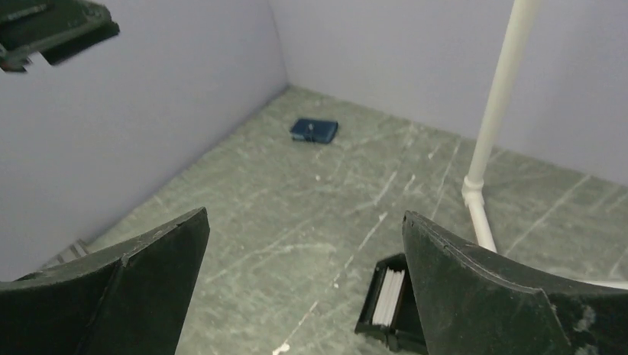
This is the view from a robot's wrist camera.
more distant: the whitish plastic credit cards at (389,297) or the flat dark-blue card holder at (314,130) - The flat dark-blue card holder
the black open box at (367,318) → the flat dark-blue card holder at (314,130) length - 19 inches
distance from camera to the black open box at (367,318) - 19 inches
pixel (222,330) distance to camera - 22 inches
